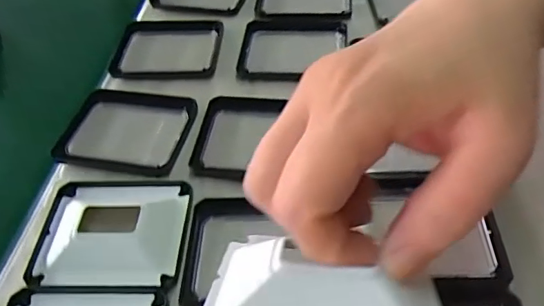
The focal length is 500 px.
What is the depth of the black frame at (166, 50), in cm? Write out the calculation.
Endpoints: (115, 52), (219, 52)
Physical size: about 8.1 cm
Size in the image = 219 - 115 = 104 px
Depth = focal length * physical size / size in the image = 500 * 8.1 / 104 = 38.9 cm
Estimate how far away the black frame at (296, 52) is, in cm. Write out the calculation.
Endpoints: (241, 44), (347, 44)
Physical size: about 8.1 cm
Size in the image = 347 - 241 = 106 px
Depth = focal length * physical size / size in the image = 500 * 8.1 / 106 = 38.2 cm
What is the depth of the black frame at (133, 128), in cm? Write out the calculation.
Endpoints: (51, 153), (196, 103)
Physical size: about 10.2 cm
Size in the image = sqrt((196 - 51)^2 + (153 - 103)^2) = 153 px
Depth = focal length * physical size / size in the image = 500 * 10.2 / 153 = 33.3 cm
